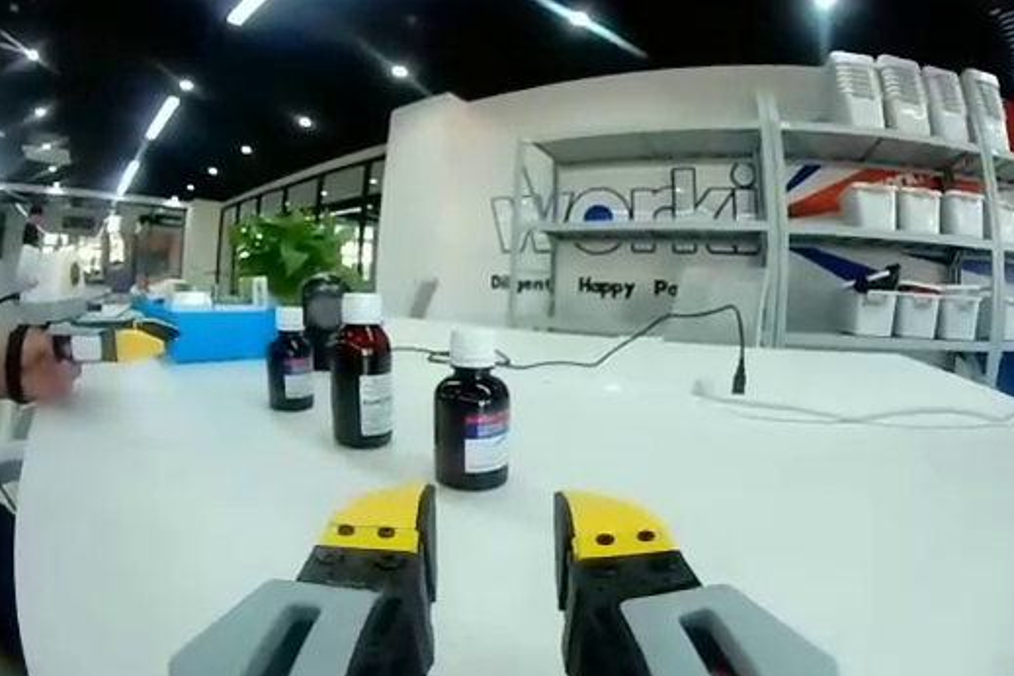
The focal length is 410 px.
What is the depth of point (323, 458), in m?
0.255
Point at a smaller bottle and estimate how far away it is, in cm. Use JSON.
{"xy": [473, 397], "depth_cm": 23.3}
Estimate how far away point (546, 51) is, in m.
2.815
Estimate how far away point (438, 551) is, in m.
0.165
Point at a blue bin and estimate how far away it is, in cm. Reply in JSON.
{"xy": [225, 333], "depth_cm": 50.6}
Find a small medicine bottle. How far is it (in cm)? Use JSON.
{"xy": [360, 346], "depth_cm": 27.8}
